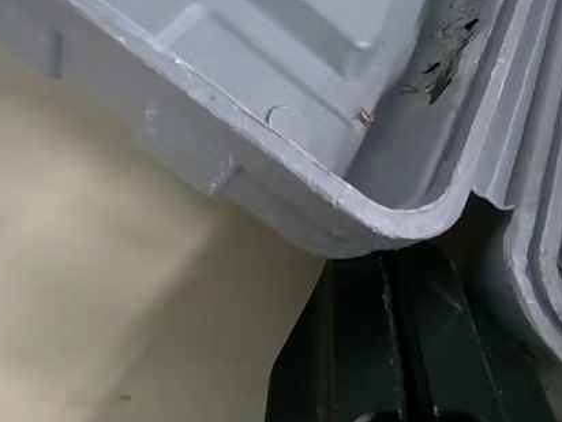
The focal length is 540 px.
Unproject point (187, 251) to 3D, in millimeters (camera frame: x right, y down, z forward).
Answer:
(-16, 7, 98)

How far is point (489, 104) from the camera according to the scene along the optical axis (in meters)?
0.080

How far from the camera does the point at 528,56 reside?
3.57 inches

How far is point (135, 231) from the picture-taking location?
0.098m

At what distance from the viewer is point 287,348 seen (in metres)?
0.064

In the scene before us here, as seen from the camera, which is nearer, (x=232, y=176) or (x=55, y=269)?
(x=232, y=176)

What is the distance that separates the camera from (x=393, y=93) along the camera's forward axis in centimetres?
10.1

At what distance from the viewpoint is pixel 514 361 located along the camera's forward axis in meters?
0.059

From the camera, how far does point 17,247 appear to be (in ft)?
0.303

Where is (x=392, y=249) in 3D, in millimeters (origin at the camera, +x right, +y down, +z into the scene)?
(14, 5, 68)

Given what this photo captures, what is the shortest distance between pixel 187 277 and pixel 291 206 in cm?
3.7

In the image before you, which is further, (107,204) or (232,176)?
(107,204)

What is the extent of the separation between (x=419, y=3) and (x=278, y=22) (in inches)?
1.61

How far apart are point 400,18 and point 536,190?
0.183 feet

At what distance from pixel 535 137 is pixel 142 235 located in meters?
0.068

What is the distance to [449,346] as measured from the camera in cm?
5.9

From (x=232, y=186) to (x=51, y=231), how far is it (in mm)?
41

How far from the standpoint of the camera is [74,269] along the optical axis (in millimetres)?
93

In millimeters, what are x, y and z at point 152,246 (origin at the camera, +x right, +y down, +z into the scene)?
(-22, 6, 97)
